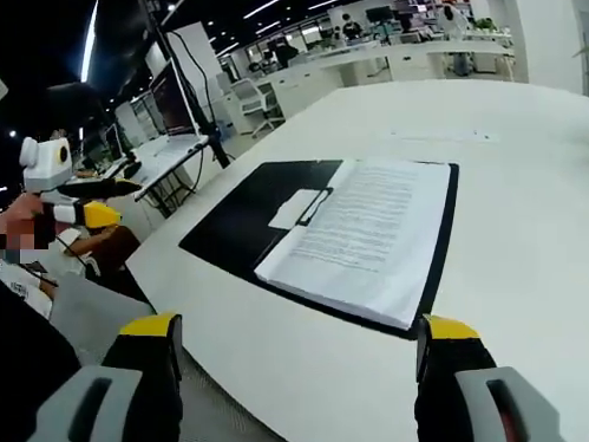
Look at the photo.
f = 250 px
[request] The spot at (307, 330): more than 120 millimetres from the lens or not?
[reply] yes
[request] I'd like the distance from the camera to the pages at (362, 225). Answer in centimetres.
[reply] roughly 33.8 centimetres
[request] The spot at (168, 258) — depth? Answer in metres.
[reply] roughly 0.479 metres
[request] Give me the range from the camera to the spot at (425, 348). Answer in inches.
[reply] roughly 3.3 inches
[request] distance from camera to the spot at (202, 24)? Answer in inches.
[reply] roughly 144.1 inches
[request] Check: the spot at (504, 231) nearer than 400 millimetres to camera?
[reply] yes
